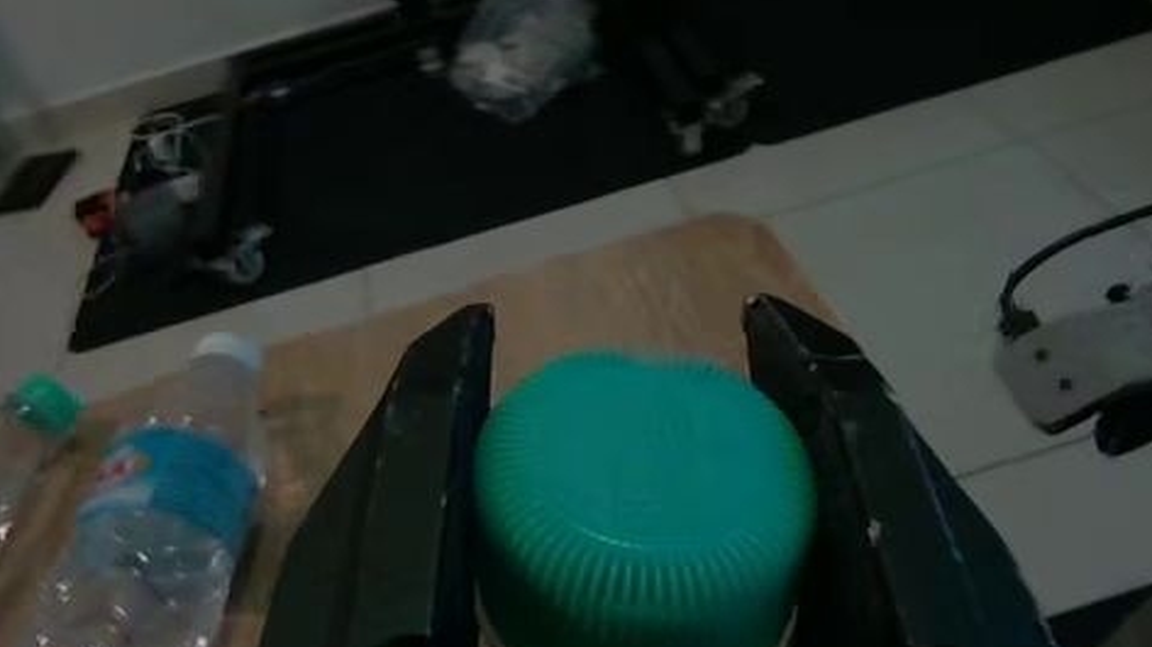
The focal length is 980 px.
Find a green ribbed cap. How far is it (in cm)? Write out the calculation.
Location: (645, 489)
Opposite edges: (479, 533), (811, 533)
Size in pixels = 811 - 479 = 332 px
Actual size ≈ 2.6 cm
Depth = focal length * actual size / size in pixels = 980 * 2.6 / 332 = 7.7 cm
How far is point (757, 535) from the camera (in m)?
0.07
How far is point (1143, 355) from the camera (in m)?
0.48
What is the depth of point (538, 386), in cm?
8.6
